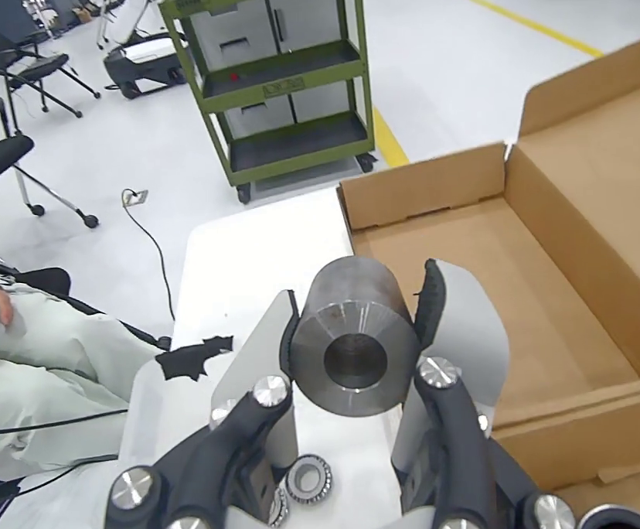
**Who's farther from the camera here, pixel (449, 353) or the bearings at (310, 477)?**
bearings at (310, 477)

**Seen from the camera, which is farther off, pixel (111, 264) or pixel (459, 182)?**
pixel (111, 264)

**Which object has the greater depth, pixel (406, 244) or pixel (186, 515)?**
pixel (406, 244)

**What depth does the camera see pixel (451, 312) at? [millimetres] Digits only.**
95

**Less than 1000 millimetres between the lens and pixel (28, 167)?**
No

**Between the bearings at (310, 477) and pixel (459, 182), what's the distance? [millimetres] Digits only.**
364

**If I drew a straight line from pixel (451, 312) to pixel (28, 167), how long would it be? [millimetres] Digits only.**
3229

